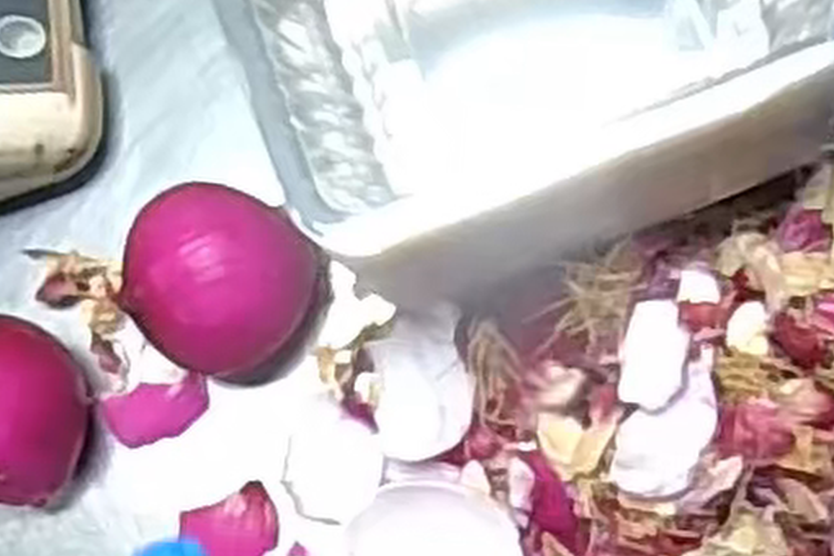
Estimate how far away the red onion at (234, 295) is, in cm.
48.3
